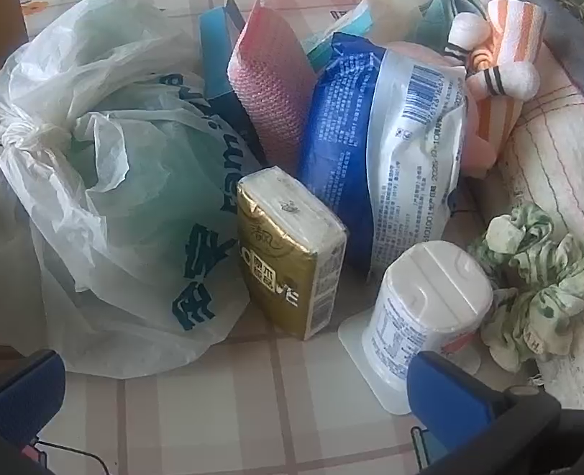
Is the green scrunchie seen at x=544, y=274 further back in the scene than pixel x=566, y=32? nope
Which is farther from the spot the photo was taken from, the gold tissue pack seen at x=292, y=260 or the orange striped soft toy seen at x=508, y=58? the orange striped soft toy
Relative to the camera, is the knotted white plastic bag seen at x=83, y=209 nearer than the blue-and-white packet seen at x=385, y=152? yep
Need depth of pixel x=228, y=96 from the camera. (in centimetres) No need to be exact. 30 cm
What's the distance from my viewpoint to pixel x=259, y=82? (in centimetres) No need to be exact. 28 cm
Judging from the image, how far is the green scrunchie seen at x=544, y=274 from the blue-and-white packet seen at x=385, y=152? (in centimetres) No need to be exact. 11 cm
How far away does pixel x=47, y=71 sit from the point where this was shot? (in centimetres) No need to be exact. 25 cm
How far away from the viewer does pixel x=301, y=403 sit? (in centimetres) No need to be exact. 26 cm
